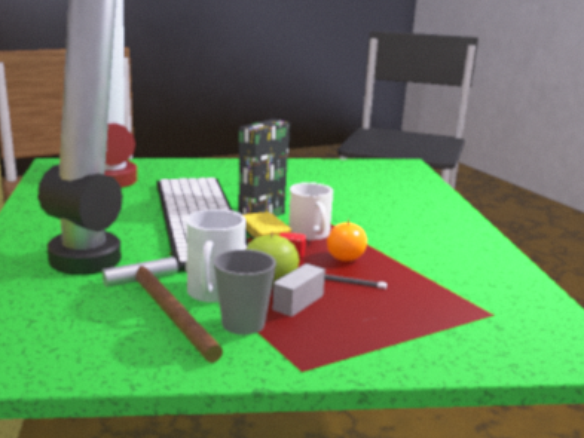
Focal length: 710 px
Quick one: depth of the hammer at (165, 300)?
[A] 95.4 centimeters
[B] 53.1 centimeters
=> A
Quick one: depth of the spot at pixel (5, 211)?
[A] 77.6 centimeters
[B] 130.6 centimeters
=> B
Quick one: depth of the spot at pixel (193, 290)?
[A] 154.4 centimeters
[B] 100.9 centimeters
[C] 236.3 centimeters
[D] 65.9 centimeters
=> B
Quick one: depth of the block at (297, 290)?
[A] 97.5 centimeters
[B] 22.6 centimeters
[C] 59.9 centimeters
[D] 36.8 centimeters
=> A
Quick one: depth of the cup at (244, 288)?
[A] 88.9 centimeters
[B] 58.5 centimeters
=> A
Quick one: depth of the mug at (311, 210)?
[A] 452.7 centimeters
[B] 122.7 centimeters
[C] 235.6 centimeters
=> B
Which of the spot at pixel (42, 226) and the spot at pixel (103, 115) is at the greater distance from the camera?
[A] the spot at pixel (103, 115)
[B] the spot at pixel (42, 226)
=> B
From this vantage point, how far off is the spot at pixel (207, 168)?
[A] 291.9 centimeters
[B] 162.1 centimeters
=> B
